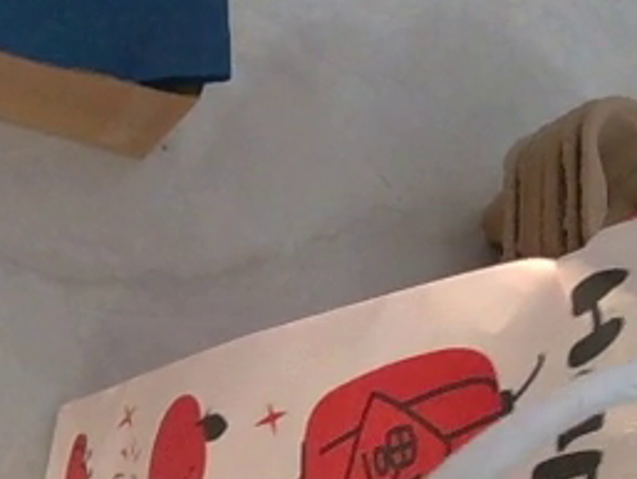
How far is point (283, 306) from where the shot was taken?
16.67 inches

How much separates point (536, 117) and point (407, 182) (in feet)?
0.35

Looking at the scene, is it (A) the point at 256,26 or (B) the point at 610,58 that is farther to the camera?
(B) the point at 610,58

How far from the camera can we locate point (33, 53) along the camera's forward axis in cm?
33.8

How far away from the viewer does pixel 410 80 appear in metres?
0.51

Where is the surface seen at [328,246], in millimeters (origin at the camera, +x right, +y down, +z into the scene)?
(4, 4, 446)

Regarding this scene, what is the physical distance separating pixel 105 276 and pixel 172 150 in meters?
0.07

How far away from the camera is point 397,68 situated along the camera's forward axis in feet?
1.65

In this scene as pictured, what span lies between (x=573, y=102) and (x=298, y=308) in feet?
0.76

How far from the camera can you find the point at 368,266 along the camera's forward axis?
45.4cm

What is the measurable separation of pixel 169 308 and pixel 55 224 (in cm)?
5.7

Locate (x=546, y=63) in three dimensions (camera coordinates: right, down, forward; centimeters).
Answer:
(12.7, -9.8, 56.4)

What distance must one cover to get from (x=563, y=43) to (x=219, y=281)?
0.28m

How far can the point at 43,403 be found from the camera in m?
0.35

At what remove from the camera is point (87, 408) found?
32.8cm

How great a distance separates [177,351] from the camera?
0.39 m

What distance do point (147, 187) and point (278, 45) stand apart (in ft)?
0.35

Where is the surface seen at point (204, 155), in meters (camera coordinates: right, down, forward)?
(-0.050, -0.036, 0.427)

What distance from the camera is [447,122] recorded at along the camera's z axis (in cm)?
50.9
